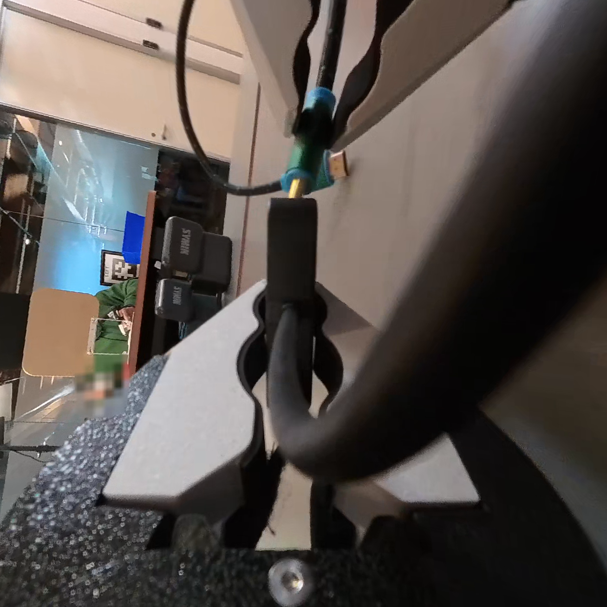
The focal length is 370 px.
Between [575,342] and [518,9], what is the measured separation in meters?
0.103

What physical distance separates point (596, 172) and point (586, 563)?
5.7 centimetres

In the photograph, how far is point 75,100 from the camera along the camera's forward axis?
11.877ft

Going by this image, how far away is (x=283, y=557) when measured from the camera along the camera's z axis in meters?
0.050

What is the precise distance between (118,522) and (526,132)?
75mm

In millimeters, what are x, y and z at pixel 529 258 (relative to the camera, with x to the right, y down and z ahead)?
(20, -4, 35)

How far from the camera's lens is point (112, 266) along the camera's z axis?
2.414 metres

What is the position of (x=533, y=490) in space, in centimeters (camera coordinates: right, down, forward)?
(4.0, 3.3, 6.5)

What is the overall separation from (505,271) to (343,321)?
7.4cm

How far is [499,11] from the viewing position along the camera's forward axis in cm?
8.5

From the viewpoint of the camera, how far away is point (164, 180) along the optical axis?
3903 mm

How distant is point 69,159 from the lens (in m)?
3.560

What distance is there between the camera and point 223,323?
0.349 feet

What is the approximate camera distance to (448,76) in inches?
5.82

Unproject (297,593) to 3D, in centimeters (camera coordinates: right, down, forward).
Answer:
(-0.1, 4.0, 5.0)

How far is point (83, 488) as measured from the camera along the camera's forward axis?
0.061m

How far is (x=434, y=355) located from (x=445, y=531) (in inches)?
1.39
